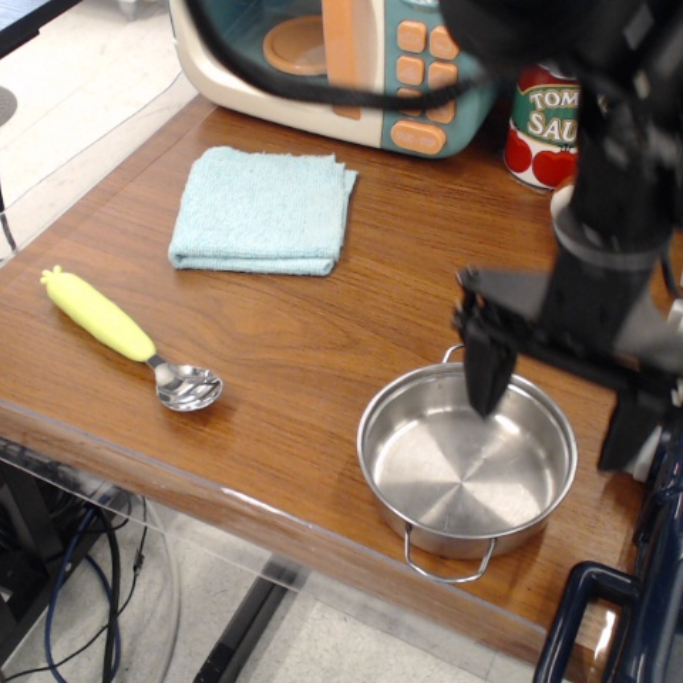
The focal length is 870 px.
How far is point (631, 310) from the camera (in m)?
0.318
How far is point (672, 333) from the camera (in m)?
0.321
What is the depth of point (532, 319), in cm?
32.6
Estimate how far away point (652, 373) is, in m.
0.331
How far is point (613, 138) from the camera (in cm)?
26.8
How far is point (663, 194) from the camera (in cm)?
26.9
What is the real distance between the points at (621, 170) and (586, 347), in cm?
7.6
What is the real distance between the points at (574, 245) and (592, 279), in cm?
2.0
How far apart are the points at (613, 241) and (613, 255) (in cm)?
0.5
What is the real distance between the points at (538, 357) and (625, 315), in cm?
5.0
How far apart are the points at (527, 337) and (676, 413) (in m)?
0.062
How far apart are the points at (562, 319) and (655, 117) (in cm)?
7.8
